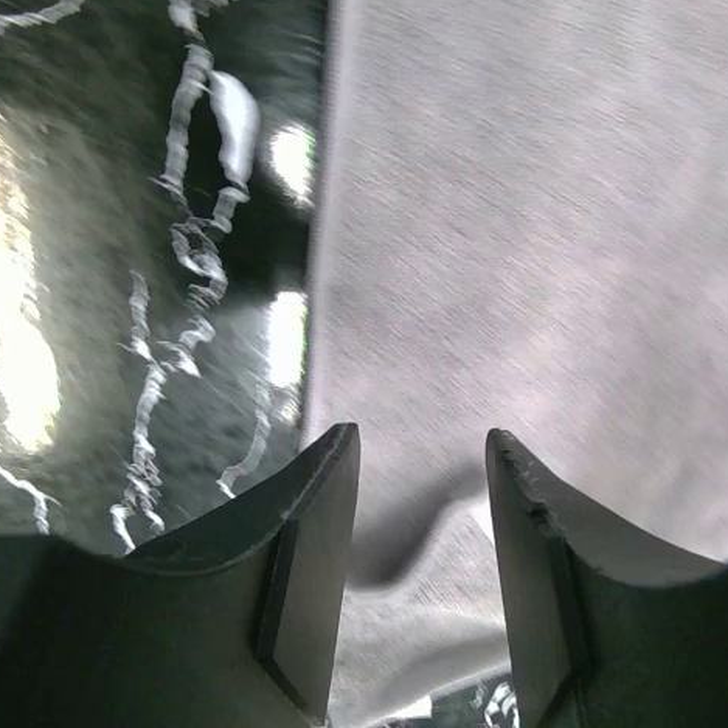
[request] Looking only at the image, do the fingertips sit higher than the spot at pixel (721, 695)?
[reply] Yes.
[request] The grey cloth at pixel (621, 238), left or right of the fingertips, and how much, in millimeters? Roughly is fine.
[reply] From here, 72 mm to the right.
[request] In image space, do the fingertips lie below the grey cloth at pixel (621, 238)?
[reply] Yes.
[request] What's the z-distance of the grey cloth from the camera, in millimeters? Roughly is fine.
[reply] 220 mm, roughly.
